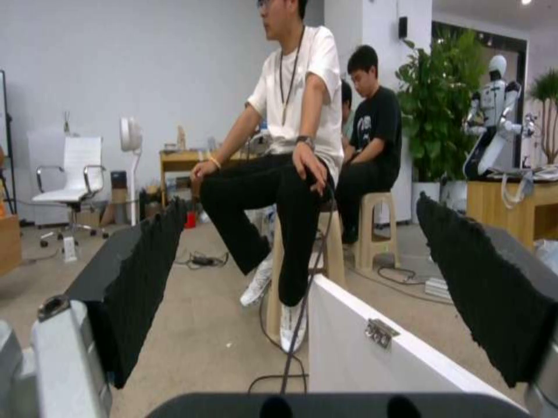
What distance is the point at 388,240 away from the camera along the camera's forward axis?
2.113 meters

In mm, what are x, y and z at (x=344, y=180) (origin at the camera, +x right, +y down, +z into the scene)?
(448, -136, 2002)

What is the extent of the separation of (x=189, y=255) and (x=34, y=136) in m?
3.108

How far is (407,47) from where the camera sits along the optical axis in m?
4.007

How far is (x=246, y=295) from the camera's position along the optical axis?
53.78 inches

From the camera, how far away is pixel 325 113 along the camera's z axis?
4.106ft

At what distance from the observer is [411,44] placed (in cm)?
370.0

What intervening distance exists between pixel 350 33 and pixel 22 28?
4389mm

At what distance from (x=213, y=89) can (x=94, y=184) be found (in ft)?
7.107

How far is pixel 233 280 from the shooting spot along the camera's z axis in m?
1.920

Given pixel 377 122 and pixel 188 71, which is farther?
pixel 188 71

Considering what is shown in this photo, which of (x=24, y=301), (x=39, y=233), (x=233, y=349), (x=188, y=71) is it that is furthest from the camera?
(x=188, y=71)

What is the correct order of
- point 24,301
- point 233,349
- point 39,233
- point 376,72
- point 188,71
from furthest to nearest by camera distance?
point 188,71 → point 39,233 → point 376,72 → point 24,301 → point 233,349

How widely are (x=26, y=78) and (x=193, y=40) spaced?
2244mm

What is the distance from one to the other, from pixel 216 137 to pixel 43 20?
2.517m

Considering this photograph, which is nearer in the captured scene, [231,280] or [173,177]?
[231,280]

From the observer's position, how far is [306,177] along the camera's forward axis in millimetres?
938

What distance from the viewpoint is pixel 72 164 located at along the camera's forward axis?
3181 millimetres

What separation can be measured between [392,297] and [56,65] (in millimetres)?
4749

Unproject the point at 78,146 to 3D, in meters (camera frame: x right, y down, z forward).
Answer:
(-2.339, -0.514, 3.233)

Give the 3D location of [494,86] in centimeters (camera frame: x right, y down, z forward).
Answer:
(248.2, -105.0, 330.8)

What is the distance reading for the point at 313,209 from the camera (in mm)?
976

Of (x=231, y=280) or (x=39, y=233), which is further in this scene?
(x=39, y=233)
